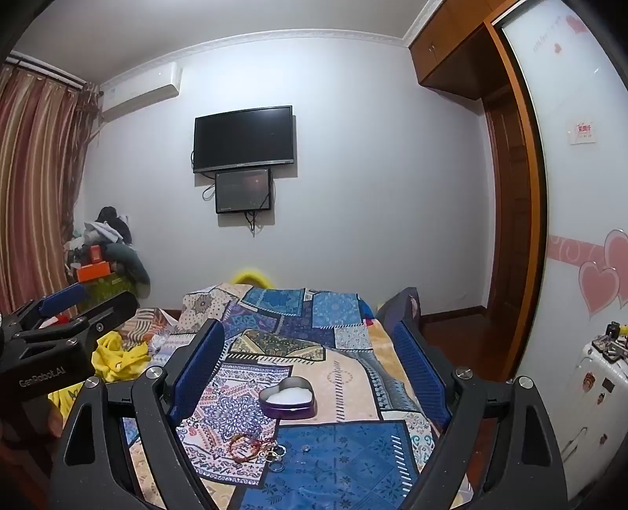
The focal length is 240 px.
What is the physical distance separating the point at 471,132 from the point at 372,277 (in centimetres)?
160.9

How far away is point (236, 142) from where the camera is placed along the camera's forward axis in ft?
4.89

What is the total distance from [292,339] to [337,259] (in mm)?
1141

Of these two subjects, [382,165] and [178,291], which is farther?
[178,291]

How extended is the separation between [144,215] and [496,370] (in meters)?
2.82

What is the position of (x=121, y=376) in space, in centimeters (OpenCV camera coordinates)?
(-57.6, 36.6, 52.5)

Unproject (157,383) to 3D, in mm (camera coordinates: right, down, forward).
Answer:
(-54, 45, 67)

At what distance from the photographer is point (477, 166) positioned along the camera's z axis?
5.288 feet

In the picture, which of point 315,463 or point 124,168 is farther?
point 124,168

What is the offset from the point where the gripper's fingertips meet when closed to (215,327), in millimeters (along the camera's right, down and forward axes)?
(-43, -5, -25)

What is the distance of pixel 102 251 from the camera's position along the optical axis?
51.03 inches

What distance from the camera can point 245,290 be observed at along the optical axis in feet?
3.52

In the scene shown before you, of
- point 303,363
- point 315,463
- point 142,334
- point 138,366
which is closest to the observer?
point 315,463

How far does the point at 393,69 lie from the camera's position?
4.787 feet

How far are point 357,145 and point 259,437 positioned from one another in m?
1.74

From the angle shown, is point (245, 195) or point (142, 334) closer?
point (142, 334)

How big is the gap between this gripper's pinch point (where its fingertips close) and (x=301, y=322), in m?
0.82

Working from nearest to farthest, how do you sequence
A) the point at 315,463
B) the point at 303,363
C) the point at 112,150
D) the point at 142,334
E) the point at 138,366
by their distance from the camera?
the point at 315,463 < the point at 303,363 < the point at 138,366 < the point at 142,334 < the point at 112,150

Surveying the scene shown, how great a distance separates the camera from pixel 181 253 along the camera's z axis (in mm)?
1693

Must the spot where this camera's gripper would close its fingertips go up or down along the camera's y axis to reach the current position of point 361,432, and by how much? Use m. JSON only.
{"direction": "down", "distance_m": 0.224}

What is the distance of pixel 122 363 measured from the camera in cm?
54.9

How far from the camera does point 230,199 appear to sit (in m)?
1.56

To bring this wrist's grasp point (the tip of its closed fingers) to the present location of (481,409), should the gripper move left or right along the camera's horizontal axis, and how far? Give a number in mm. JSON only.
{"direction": "right", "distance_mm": 58}

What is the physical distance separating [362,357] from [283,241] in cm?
114.3

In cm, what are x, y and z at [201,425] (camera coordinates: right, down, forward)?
(-17.1, 27.2, 30.0)

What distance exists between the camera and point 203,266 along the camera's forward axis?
67.54 inches

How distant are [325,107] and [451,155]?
108.7cm
